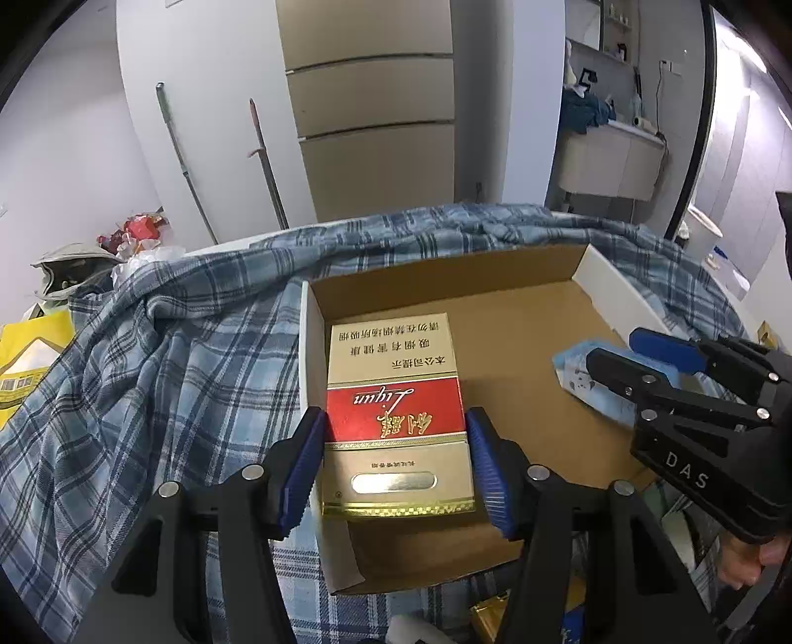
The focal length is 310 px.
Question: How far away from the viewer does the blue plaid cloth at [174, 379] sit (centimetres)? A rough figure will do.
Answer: 18 cm

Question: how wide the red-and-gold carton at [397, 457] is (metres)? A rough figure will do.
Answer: 0.05 m

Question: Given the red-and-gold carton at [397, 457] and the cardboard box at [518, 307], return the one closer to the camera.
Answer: the red-and-gold carton

